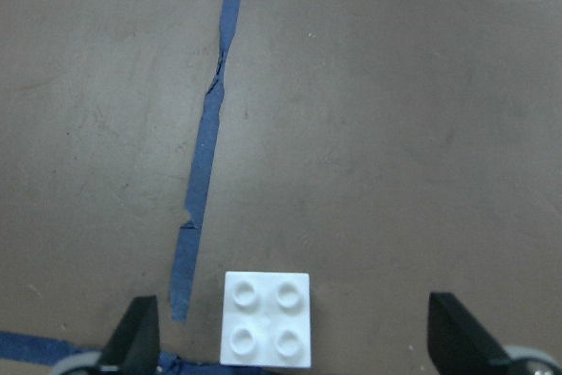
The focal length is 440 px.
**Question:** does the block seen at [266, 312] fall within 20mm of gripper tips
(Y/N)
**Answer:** Y

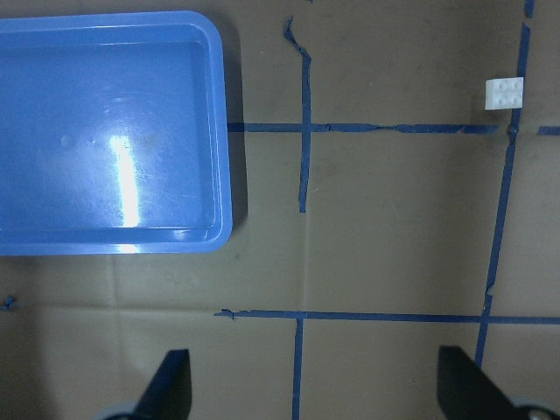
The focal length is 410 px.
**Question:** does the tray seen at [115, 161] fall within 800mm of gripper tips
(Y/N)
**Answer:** Y

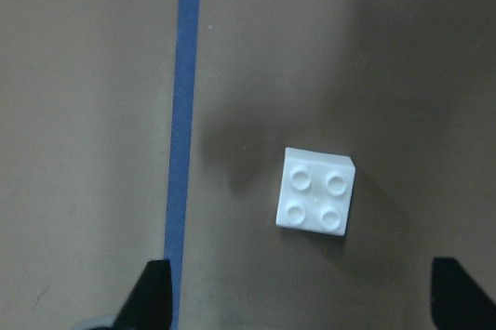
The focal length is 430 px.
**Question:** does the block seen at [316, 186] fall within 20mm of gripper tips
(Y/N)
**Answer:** N

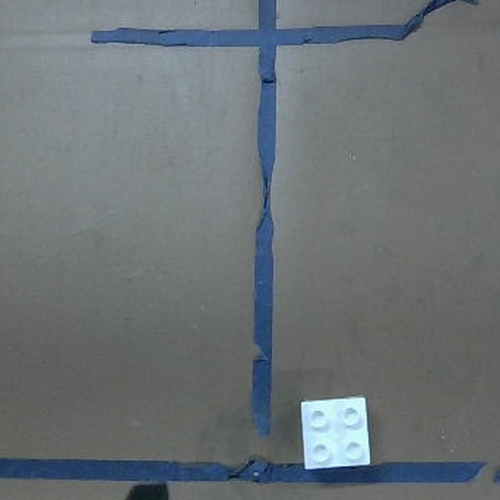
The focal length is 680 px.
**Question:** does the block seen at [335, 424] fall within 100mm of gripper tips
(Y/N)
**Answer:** N

